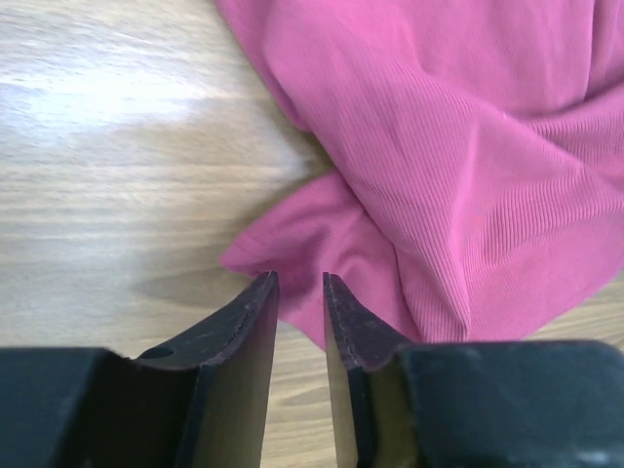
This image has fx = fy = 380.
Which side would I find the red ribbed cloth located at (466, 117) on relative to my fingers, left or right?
right
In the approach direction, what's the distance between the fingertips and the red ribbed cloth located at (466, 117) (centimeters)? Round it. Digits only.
4
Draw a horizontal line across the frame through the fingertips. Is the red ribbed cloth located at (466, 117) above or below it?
above
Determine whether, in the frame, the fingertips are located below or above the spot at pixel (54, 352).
above
